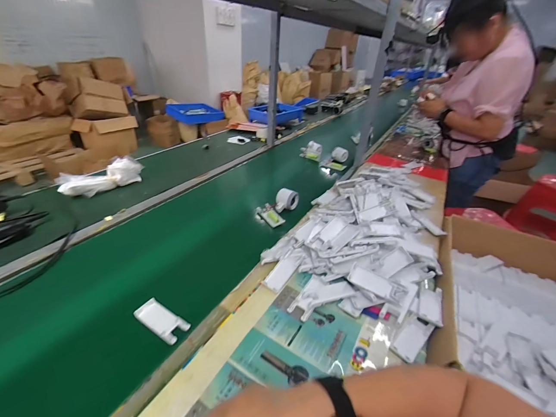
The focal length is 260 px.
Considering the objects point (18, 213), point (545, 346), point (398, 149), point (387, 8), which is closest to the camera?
point (545, 346)

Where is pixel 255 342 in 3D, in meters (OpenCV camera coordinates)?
(-0.038, 0.223, 0.432)

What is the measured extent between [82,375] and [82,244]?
285 millimetres

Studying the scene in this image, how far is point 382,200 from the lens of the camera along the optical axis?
28.67 inches

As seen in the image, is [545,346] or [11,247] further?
[11,247]

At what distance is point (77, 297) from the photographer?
1.962 ft

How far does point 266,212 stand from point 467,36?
3.355 feet

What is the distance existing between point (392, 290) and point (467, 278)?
0.401m

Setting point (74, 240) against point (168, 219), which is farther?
point (168, 219)

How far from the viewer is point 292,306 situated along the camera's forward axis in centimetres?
48.8

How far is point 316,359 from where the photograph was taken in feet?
1.364

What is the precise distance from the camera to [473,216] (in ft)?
4.346

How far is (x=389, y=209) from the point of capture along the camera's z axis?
26.77 inches

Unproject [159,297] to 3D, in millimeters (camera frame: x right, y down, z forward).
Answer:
(-326, 244, 715)

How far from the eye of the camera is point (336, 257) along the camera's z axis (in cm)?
55.4

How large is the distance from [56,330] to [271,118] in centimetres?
103.0

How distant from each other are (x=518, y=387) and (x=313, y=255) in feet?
1.351

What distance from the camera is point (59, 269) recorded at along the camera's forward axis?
0.581 meters

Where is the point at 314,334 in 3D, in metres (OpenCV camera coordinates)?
(0.064, 0.221, 0.454)

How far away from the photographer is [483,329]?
0.553 m

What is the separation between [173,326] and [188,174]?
884 millimetres

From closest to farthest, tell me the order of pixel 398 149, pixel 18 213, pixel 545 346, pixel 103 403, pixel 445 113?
1. pixel 545 346
2. pixel 103 403
3. pixel 18 213
4. pixel 445 113
5. pixel 398 149

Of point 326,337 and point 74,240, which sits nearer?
point 326,337
